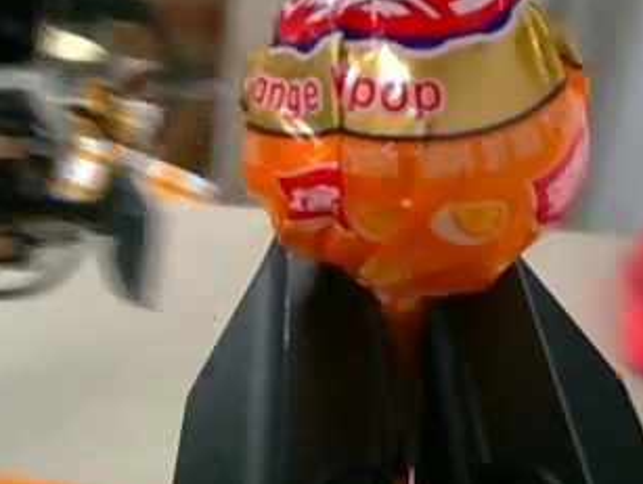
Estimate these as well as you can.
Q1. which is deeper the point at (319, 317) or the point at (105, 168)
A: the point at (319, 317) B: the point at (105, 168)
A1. B

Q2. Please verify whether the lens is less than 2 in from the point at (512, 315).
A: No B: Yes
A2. A

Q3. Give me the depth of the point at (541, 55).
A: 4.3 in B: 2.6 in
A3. B

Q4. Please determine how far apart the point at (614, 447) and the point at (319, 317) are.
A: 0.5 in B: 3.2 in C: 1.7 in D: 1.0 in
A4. D

